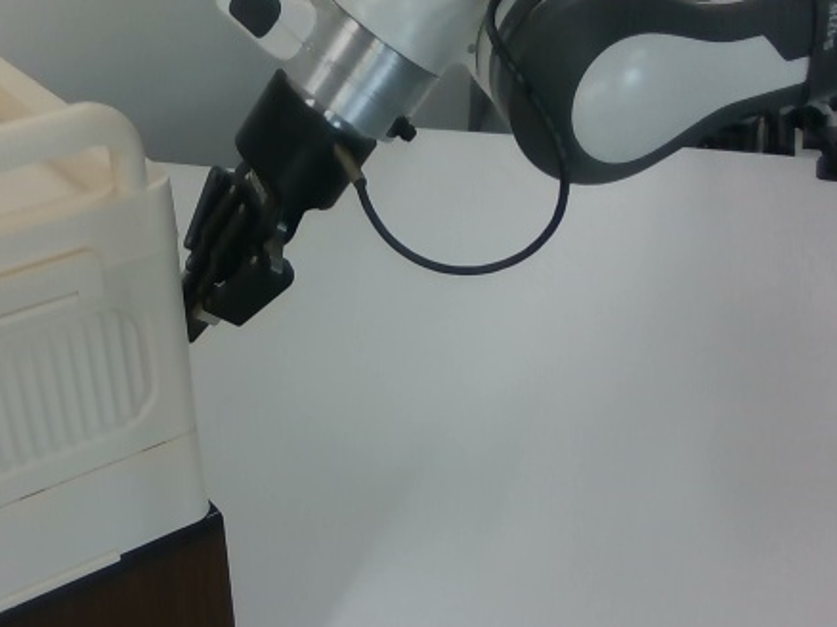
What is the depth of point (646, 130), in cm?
60.2
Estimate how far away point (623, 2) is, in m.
0.587
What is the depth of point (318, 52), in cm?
65.8
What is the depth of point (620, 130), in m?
0.598
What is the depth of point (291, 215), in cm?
70.4
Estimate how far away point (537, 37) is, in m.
0.607
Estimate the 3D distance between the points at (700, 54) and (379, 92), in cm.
17.0
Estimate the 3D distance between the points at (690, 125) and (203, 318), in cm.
31.2
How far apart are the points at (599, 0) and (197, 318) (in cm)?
30.3
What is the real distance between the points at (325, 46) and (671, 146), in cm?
19.7
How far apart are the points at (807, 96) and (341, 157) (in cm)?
25.6
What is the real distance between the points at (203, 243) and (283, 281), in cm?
8.6
